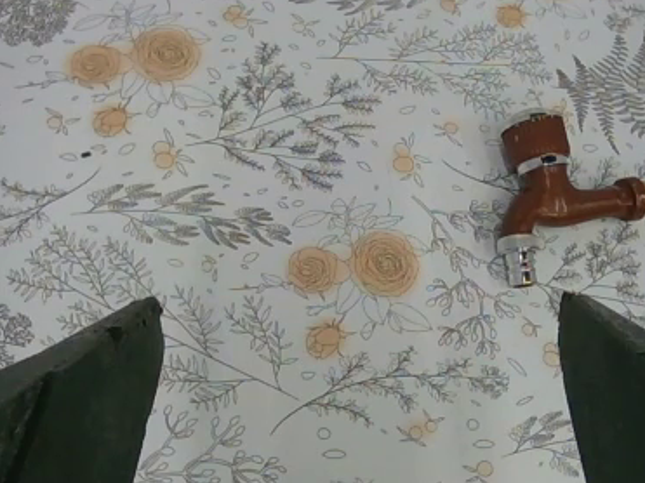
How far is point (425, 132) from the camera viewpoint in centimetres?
41.8

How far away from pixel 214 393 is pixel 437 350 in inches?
4.70

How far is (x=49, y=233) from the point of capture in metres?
0.36

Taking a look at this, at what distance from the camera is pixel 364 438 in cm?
34.7

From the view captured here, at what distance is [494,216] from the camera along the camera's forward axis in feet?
1.32

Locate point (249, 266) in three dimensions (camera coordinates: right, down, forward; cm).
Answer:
(-3.9, 1.4, 37.2)

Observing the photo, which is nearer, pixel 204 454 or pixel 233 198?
pixel 204 454

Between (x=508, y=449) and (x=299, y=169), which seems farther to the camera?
(x=299, y=169)

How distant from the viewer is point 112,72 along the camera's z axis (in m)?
0.40

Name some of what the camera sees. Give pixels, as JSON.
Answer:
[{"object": "small dark red-brown water faucet", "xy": [550, 183]}]

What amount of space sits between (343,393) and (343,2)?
25.4 cm

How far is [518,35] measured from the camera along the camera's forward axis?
0.46m

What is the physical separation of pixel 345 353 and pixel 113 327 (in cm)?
24.1

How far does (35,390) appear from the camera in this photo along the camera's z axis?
0.10m

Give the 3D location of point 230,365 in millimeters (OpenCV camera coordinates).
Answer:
(-46, 63, 352)

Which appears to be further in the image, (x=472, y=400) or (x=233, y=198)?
(x=233, y=198)

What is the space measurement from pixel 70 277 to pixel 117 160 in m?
0.07

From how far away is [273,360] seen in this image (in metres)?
0.35
